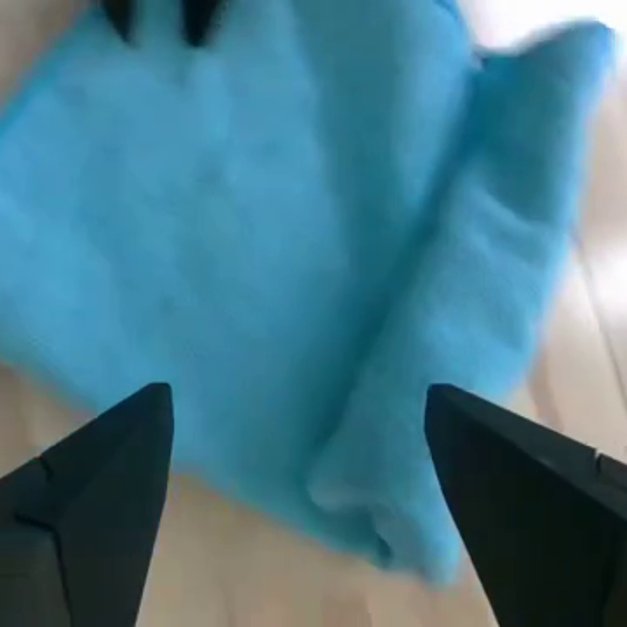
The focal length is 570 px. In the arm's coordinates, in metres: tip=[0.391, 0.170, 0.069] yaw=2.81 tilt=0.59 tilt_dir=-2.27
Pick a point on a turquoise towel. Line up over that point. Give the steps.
Turquoise towel: pixel (251, 218)
Spot straight below the gripper: (241, 416)
Offset right in the image: about 0.002 m
Offset up in the image: about 0.067 m
Image right, in the arm's axes = (cos(yaw), sin(yaw)) = (cos(2.81), sin(2.81)) = (-0.946, 0.326)
Image up, in the arm's axes = (-sin(yaw), cos(yaw)) = (-0.326, -0.946)
Move = offset right * image right + offset up * image up = 0.002 * (-0.946, 0.326) + 0.067 * (-0.326, -0.946) = (-0.024, -0.063) m
Goal = tip + move = (0.391, 0.170) + (-0.024, -0.063) = (0.367, 0.107) m
Distance to move = sqrt((-0.024)^2 + (-0.063)^2) = 0.067 m
Lined up already (within 0.02 m)? 0.067 >= 0.02, so no
